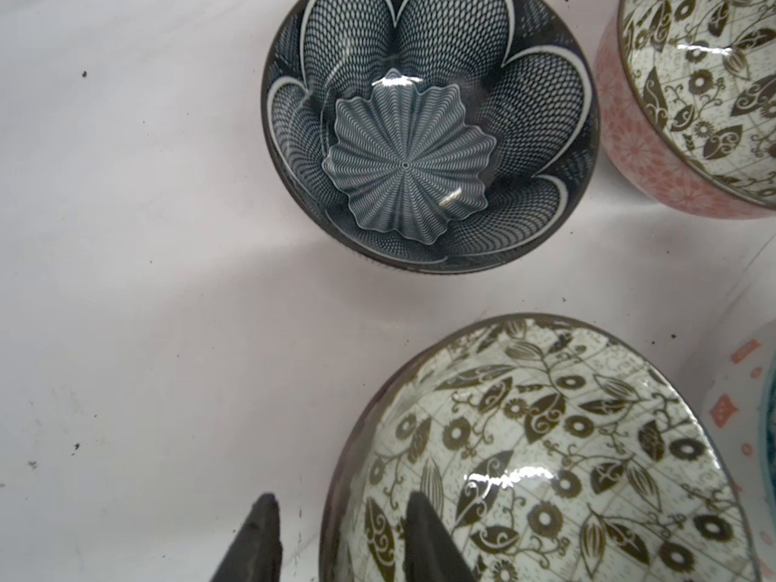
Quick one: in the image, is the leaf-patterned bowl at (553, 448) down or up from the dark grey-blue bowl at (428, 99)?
down

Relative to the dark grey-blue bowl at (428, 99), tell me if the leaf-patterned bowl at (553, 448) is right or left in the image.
right

